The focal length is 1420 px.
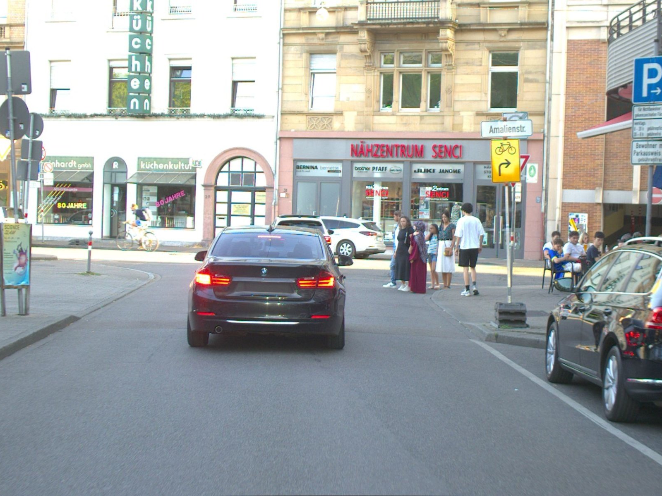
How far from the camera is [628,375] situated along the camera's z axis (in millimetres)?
11499

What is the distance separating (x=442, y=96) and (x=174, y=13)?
1186 cm

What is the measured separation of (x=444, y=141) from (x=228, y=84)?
30.8ft

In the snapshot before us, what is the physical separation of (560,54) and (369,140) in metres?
7.90

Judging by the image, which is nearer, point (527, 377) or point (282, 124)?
point (527, 377)

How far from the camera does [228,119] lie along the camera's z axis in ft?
186

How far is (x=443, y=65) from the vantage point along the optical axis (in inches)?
2104

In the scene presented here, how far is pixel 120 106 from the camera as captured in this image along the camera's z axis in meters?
58.5

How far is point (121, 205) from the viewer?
58.9 meters

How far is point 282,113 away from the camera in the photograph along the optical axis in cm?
5570

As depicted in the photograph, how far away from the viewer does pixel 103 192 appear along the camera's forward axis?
208 ft

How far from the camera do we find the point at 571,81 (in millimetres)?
51352

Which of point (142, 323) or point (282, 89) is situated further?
point (282, 89)

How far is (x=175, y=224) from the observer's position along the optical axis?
194 feet

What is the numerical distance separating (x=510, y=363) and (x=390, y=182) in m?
38.4

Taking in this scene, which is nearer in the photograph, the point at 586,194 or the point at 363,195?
the point at 586,194

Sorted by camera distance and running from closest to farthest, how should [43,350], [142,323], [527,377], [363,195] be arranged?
1. [527,377]
2. [43,350]
3. [142,323]
4. [363,195]

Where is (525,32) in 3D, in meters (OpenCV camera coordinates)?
(7.13, -7.85, 51.93)

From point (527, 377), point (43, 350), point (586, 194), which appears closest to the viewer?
point (527, 377)

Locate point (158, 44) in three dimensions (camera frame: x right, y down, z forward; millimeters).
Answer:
(-6912, -8077, 56671)

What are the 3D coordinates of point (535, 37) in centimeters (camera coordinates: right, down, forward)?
(747, -766, 5184)

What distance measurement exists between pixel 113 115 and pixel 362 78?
435 inches

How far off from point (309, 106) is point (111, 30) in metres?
9.51
